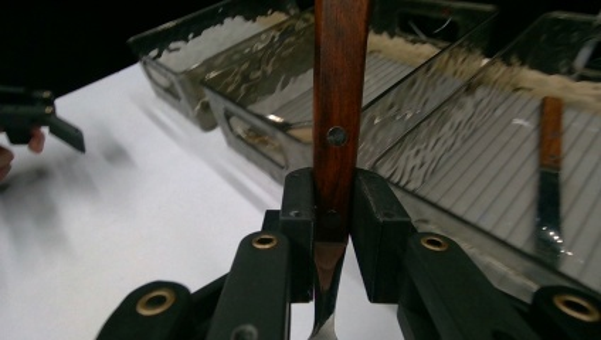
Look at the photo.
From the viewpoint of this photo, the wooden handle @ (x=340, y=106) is 3.1 in away.
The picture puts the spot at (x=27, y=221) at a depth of 11.9 in.
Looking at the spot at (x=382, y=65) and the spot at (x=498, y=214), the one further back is the spot at (x=382, y=65).
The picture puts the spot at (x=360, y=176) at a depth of 3.5 in.
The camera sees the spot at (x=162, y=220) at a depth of 10.8 in.
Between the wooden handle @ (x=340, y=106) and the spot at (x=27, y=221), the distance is 14.4 in.
